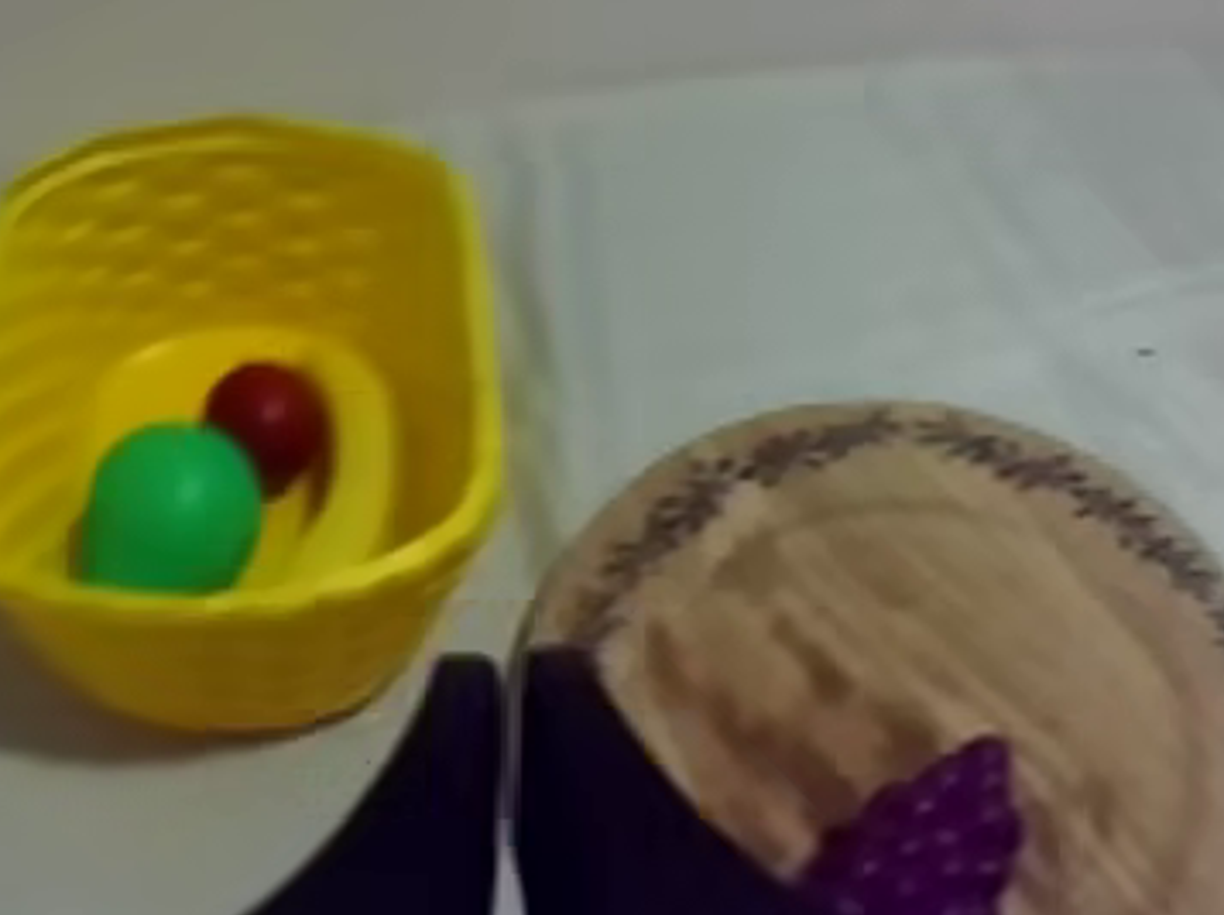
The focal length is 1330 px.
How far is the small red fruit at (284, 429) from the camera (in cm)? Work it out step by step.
Actual span ≈ 5.8 cm
Opposite edges: (235, 368), (321, 474)
Apparent span = √((321 − 235)² + (474 − 368)²) = 136 px
Distance = focal length × actual span ÷ apparent span = 1330 × 5.8 ÷ 136 = 56.7 cm
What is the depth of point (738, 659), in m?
0.505
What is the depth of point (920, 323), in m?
0.636
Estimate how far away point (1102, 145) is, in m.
0.706
